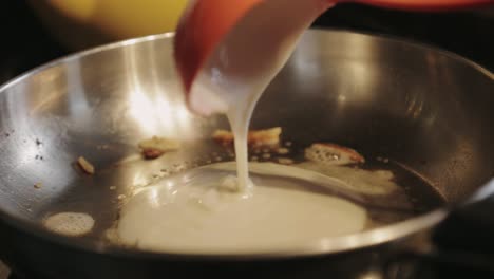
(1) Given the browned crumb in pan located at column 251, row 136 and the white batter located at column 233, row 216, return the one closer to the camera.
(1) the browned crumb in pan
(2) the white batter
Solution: 2
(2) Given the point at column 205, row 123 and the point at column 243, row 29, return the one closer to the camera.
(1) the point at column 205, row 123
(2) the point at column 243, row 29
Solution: 2
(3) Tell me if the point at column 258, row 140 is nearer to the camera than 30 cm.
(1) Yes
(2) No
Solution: 2
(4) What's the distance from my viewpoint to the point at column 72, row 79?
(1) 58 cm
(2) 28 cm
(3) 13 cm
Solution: 1
